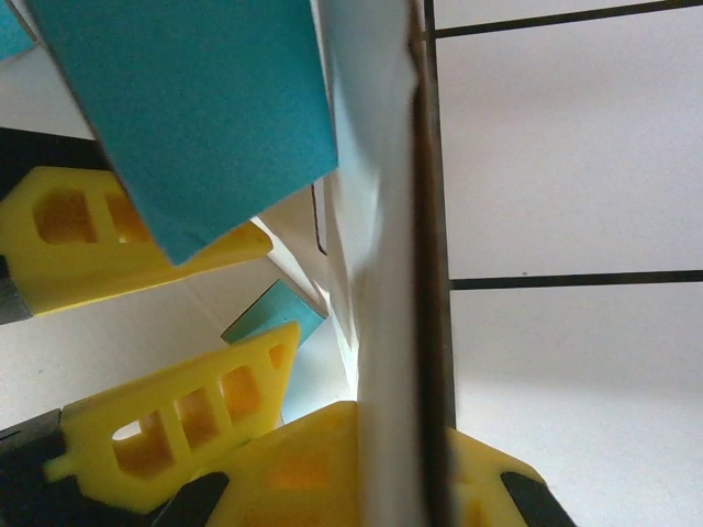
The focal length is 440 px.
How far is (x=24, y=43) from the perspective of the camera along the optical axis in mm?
205

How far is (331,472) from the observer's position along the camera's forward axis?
65mm

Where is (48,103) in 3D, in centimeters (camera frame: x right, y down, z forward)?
(-14.0, -7.6, 19.9)

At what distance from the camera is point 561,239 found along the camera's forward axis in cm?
15.2

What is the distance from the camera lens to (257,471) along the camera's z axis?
0.214 ft

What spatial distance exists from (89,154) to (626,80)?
0.17 m

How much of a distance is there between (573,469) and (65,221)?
0.524ft

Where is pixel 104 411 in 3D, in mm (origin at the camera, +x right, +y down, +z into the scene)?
(-43, 25, 74)

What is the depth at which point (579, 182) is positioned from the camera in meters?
0.15

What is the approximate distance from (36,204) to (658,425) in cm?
17.9

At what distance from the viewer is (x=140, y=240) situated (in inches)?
3.49

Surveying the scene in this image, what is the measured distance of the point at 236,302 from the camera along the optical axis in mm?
169

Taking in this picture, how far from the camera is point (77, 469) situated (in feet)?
0.23

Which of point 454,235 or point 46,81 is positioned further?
point 46,81

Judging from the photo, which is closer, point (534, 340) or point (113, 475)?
point (113, 475)

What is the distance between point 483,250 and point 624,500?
9.2cm

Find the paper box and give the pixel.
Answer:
[198,110]

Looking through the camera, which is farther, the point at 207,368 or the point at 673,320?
the point at 673,320
